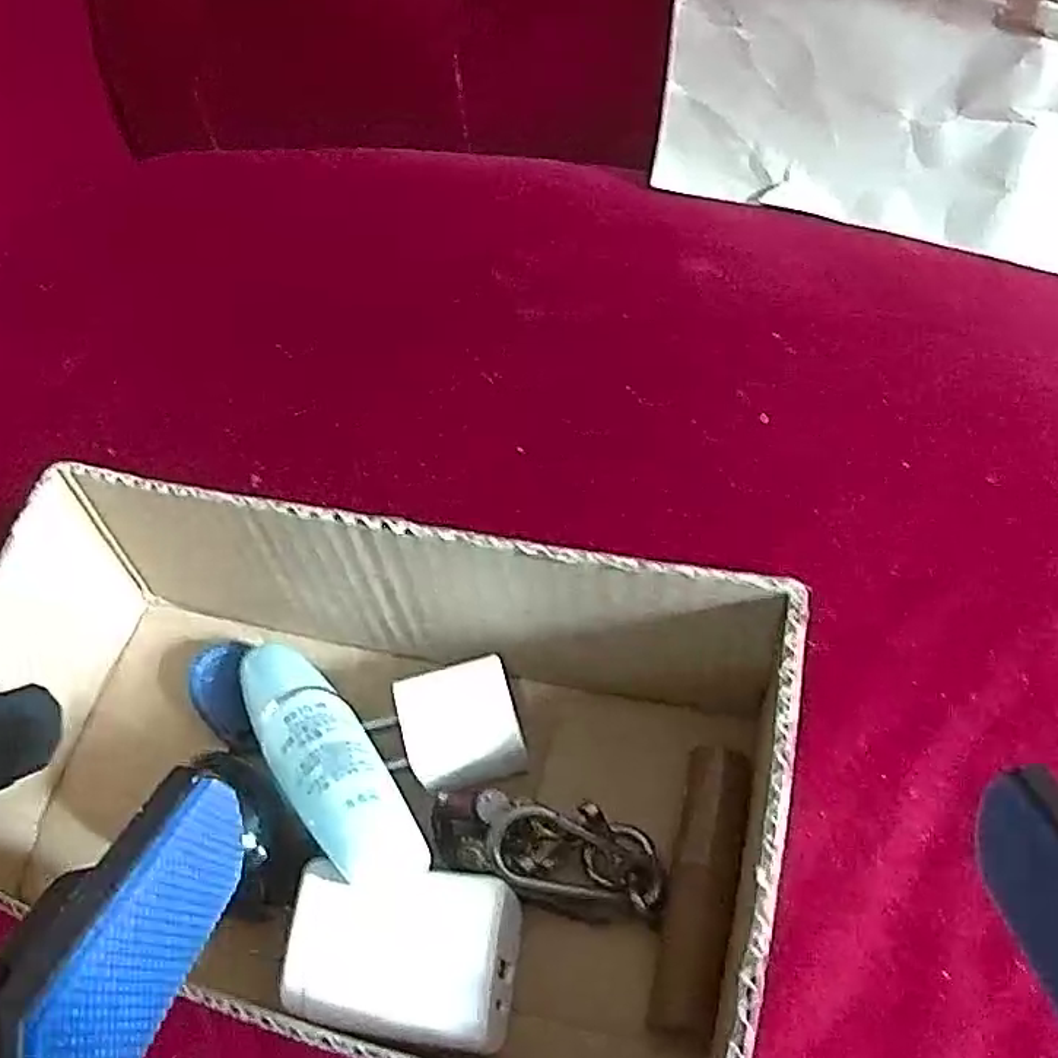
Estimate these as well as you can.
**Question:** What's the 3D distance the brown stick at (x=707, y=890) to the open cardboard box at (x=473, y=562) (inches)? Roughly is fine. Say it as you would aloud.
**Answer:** Four inches.

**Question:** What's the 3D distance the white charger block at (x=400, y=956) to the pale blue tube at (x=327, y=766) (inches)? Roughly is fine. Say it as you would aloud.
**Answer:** Two inches.

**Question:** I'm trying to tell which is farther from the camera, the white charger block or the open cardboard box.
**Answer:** The open cardboard box.

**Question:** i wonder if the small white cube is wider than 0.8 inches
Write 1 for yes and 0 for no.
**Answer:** 1

